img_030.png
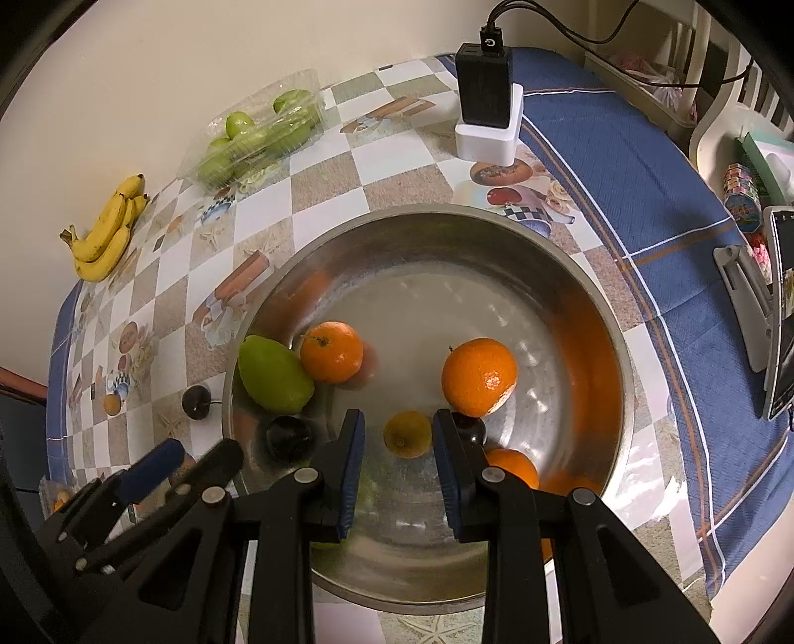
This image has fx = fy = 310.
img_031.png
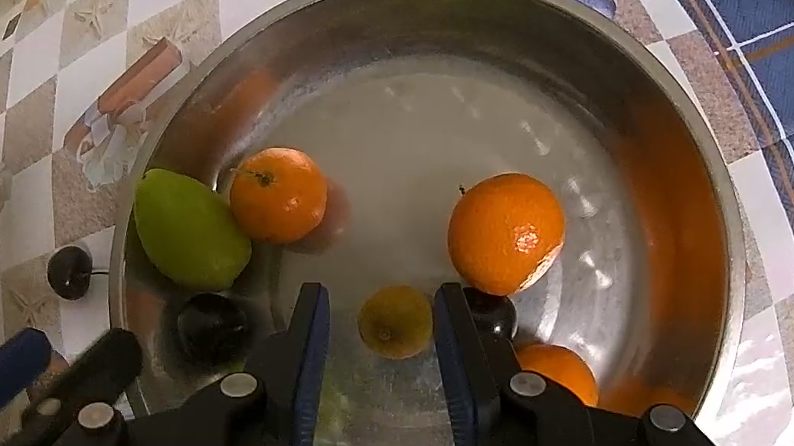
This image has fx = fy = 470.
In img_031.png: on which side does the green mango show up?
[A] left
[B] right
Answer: A
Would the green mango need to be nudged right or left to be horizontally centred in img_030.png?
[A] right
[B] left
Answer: A
